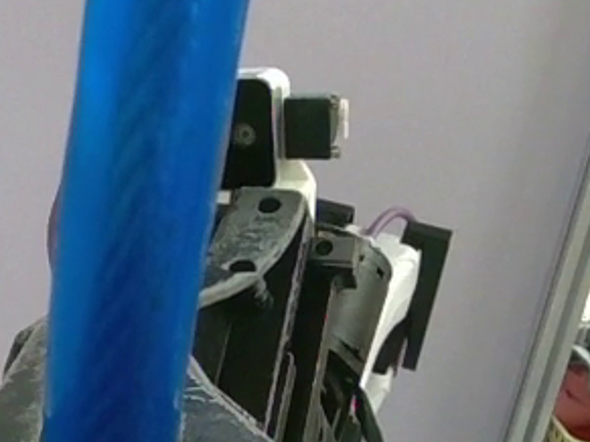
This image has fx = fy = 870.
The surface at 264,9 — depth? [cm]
79.0 cm.
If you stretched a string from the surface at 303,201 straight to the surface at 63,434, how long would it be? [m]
0.207 m.
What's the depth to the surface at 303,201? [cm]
28.2 cm.
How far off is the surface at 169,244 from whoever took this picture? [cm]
7.4 cm.
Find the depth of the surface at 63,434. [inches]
3.1 in.
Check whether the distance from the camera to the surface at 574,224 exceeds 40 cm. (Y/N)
Y.
